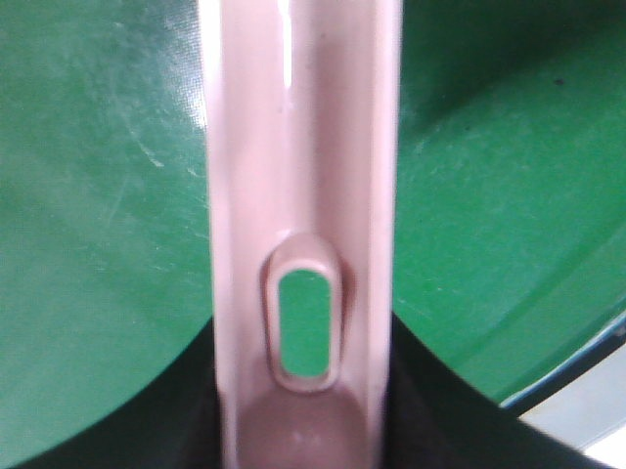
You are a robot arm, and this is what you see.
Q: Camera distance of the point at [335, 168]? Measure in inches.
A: Its depth is about 4.2 in.
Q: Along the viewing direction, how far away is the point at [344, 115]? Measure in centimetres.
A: 10.5 cm or so.
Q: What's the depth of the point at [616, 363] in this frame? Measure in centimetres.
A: It's about 20.9 cm away.
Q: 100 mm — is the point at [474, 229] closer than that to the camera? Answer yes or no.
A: no
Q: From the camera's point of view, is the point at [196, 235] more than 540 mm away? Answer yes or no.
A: no
